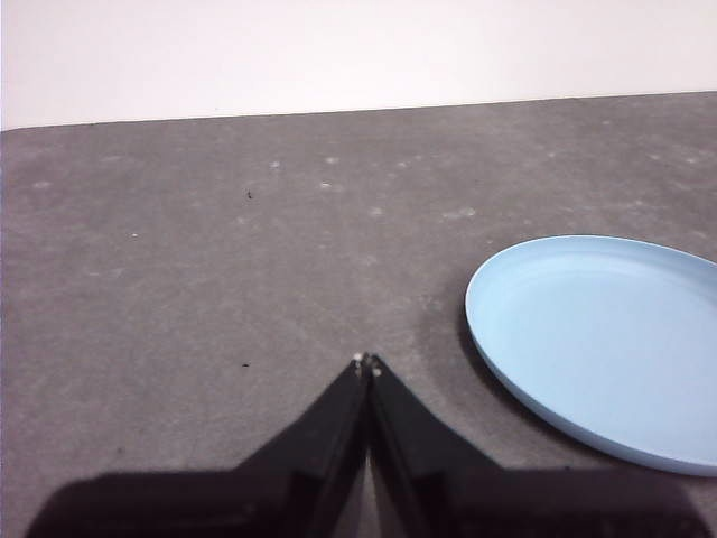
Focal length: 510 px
From where the picture was taken, the plate @ (605, 342) is about thirty-one centimetres away.
Measured from the camera, the spot at pixel (340, 72) is seventy-one centimetres away.
From the viewpoint of this photo, the spot at pixel (667, 470) is twenty-three centimetres away.
